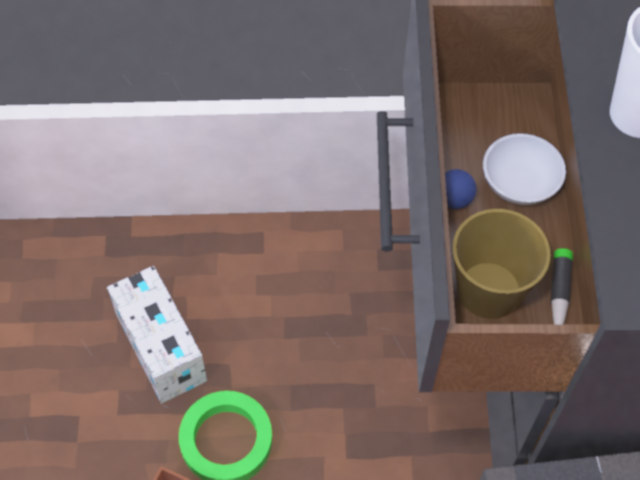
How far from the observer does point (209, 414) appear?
1.34 meters

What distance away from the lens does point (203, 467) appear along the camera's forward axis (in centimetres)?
128.9

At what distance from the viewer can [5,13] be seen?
2.46 meters

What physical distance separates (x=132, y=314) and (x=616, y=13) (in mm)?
662

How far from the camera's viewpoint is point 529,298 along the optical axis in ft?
3.44

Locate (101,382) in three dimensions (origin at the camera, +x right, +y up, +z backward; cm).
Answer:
(-27.3, -17.8, -136.8)

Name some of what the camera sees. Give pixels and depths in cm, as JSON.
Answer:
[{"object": "ball", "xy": [459, 188], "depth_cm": 106.6}, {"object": "bowl", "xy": [523, 169], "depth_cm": 111.8}]

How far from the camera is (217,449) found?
1325 mm

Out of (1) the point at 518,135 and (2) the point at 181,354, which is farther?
(2) the point at 181,354

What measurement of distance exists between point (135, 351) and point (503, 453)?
473 millimetres

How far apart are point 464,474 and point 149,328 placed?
41.6 cm

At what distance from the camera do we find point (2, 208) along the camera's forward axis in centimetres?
146.3

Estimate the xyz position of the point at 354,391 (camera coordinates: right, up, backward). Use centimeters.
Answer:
(4.3, -18.9, -136.5)

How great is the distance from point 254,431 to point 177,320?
16.5 cm

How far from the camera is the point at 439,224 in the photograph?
2.999 feet

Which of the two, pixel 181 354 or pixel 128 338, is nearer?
pixel 181 354

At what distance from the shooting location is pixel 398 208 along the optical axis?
59.06 inches

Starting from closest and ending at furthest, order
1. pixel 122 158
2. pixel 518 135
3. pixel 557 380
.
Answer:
pixel 557 380 < pixel 518 135 < pixel 122 158
